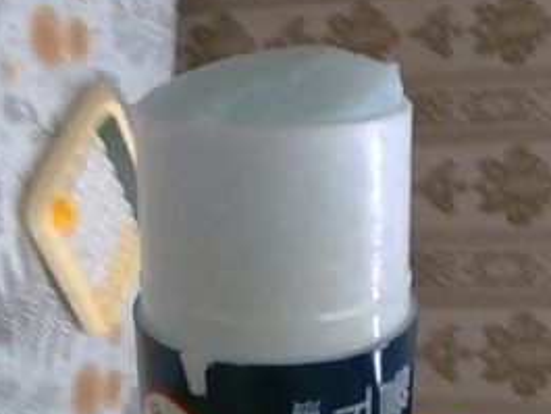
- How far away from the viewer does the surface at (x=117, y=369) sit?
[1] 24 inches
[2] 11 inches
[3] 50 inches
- [1]
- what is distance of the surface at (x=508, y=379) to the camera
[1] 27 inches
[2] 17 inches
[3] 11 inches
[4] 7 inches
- [1]
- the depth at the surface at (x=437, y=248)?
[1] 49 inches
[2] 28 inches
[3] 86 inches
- [2]
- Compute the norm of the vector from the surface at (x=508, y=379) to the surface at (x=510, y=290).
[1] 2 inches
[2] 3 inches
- [2]
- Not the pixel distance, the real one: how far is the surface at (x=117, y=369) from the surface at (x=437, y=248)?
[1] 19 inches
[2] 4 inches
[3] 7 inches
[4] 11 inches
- [4]
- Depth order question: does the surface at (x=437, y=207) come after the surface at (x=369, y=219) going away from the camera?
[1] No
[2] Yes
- [2]
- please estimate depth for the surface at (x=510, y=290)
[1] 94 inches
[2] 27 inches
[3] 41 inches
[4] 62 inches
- [2]
